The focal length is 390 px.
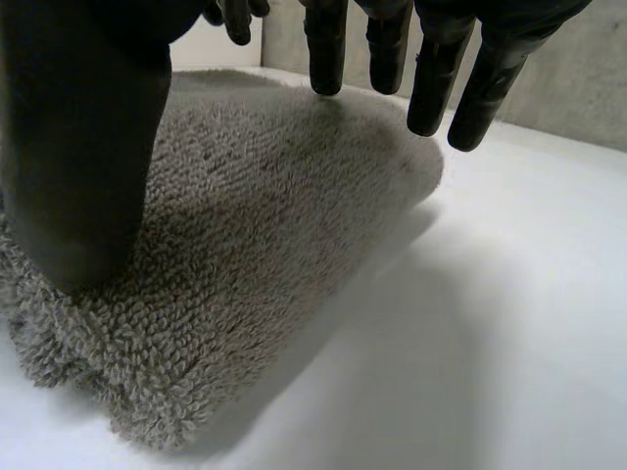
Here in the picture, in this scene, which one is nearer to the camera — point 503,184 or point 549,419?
point 549,419

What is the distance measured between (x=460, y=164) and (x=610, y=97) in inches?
12.22

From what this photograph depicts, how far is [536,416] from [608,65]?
0.577 meters

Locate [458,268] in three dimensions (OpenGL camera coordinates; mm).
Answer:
(88, -22, -228)

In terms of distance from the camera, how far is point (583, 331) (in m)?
0.187

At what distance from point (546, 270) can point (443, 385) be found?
128mm

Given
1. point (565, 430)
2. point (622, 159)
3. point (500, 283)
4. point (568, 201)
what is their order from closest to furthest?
point (565, 430), point (500, 283), point (568, 201), point (622, 159)

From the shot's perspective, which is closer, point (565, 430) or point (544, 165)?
point (565, 430)

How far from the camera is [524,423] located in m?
0.140

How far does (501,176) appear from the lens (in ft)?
1.241

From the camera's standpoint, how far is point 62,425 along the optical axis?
0.128 metres

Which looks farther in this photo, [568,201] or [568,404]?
[568,201]

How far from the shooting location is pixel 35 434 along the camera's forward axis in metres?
0.125

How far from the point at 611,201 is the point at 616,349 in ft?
0.761

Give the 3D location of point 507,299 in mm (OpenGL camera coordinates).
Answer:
(106, -36, -206)

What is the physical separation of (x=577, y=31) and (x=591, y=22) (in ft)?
0.055

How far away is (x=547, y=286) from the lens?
21.9 centimetres

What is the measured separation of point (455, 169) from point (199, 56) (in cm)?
65.3

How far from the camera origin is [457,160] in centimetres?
41.4

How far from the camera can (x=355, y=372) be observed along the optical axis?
0.155 metres

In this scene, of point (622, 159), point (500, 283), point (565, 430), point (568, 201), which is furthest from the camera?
point (622, 159)

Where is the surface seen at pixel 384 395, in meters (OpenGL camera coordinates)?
(0.028, -0.062, -0.147)

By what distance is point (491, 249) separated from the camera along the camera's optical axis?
25.1cm
